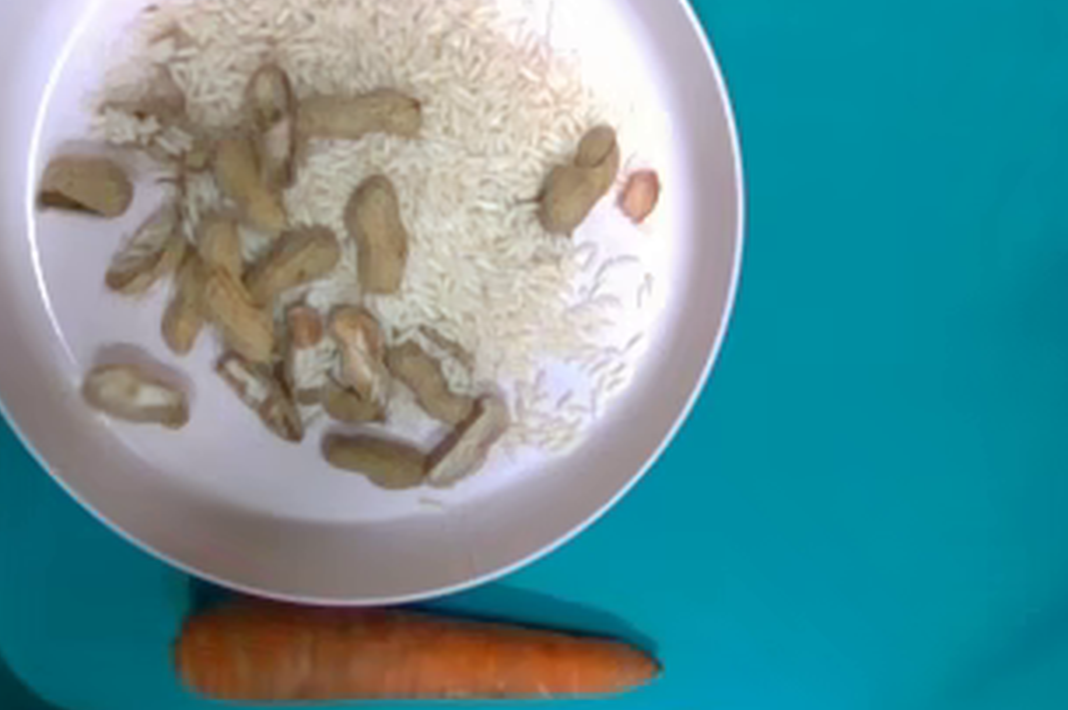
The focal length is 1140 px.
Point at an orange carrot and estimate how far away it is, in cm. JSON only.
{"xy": [274, 655], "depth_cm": 28.7}
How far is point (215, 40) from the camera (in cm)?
26.2
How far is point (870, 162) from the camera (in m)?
0.294
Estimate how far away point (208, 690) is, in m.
0.288
